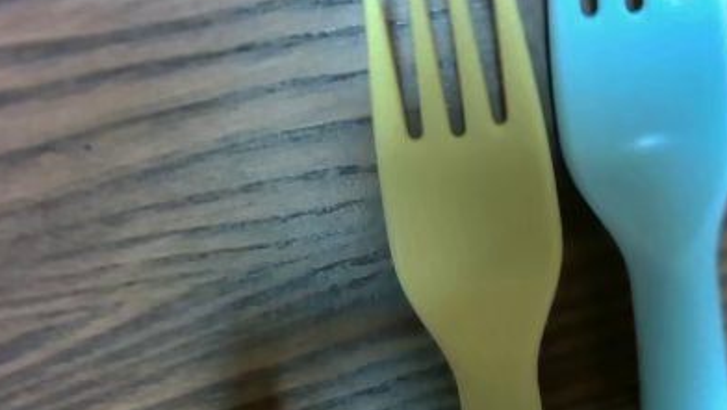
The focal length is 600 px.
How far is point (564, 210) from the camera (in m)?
0.09
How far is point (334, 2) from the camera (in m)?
0.09
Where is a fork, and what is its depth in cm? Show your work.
Location: (470, 206)
Endpoints: (413, 306), (555, 286)
Size in pixels = √((555 − 413)² + (306 − 286)²) = 143 px
Real size ≈ 2.1 cm
Distance = focal length × real size / size in pixels = 600 × 2.1 / 143 = 8.8 cm
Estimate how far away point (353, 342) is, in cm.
10.0
